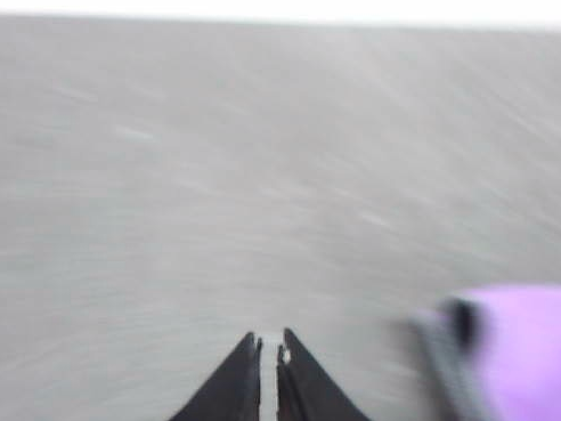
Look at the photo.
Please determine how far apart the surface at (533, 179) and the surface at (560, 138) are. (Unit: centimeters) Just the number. 10.4
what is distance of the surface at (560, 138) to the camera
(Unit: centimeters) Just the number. 55.2
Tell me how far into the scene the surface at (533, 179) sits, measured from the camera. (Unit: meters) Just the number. 0.482
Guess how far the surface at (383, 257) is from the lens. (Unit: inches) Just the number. 14.7
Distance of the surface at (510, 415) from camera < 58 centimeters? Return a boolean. true
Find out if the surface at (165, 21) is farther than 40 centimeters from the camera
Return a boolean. true
